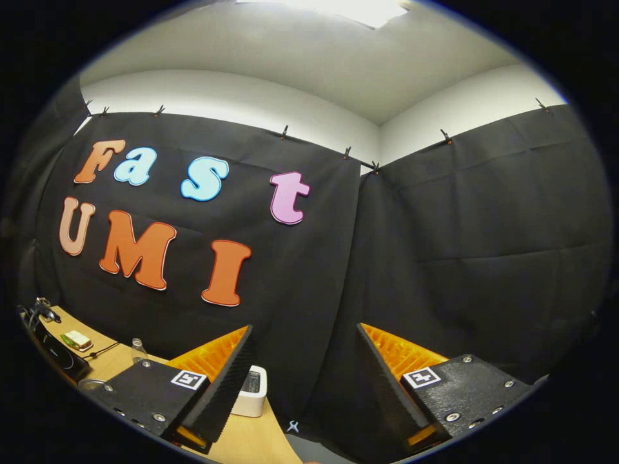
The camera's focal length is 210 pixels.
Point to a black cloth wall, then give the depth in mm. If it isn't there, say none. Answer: (471,225), 528 mm
